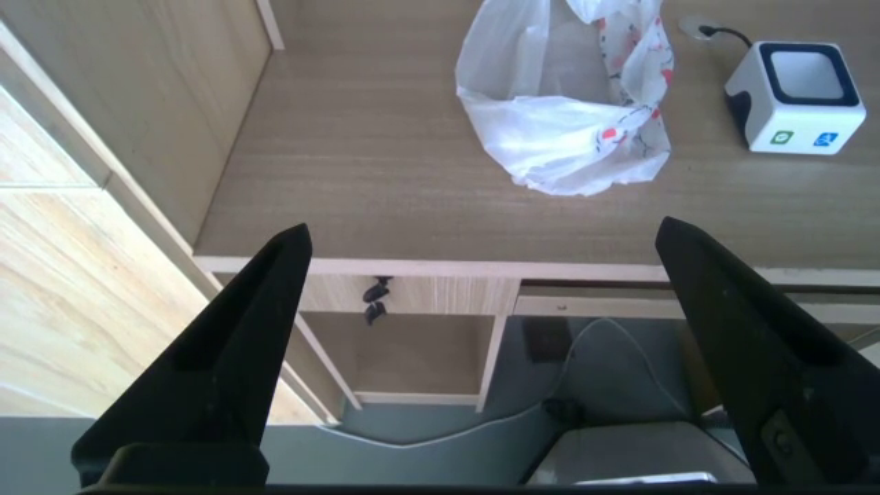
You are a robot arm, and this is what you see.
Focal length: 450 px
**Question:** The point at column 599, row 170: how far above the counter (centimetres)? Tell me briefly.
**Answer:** Its height is 3.9 centimeters.

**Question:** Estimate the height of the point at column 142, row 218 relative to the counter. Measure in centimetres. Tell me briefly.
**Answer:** It's 6.6 centimeters up.

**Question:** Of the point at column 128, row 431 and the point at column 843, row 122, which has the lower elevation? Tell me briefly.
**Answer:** The point at column 843, row 122 is lower.

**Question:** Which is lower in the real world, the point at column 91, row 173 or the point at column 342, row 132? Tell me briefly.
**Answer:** It's the point at column 342, row 132.

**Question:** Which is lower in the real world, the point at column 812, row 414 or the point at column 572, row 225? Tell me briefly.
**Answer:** The point at column 572, row 225 is lower.

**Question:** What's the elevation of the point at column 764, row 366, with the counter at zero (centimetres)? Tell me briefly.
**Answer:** It's 27.7 centimeters up.

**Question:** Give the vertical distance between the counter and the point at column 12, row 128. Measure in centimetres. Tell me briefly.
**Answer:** It's 16.7 centimeters up.

